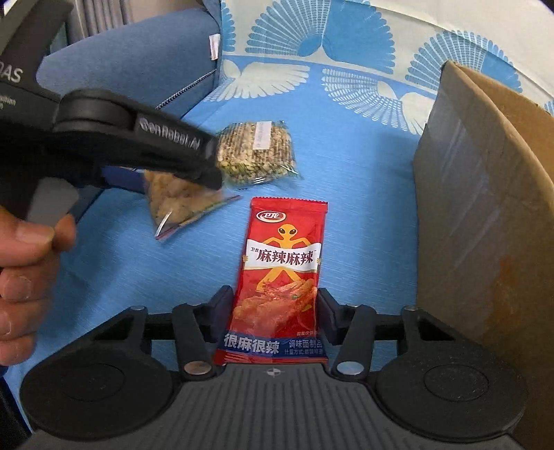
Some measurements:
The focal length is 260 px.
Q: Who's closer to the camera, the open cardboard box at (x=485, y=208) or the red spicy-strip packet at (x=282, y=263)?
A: The open cardboard box is closest.
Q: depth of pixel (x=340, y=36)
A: I'd say 0.355 meters.
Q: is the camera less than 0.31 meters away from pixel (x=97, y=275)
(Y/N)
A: Y
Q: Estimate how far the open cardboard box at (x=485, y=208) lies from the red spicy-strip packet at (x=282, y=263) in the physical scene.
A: Approximately 0.119 meters.
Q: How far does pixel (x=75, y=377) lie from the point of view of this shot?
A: Maybe 0.042 meters.
